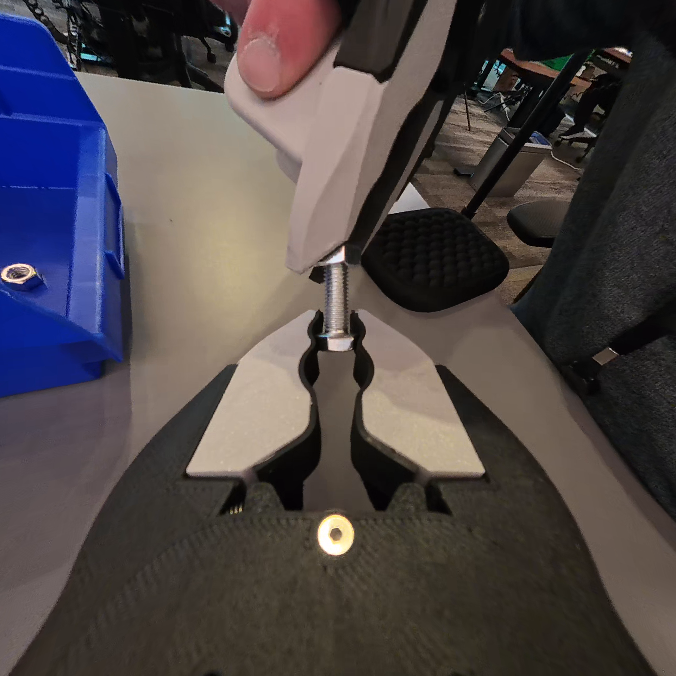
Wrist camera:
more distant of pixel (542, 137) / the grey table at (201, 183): Pixel (542, 137).
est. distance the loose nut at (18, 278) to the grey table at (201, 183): 175mm.
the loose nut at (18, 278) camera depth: 184mm.
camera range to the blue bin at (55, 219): 220mm.
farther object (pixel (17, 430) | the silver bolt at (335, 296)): Pixel (17, 430).
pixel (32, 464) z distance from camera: 142mm.
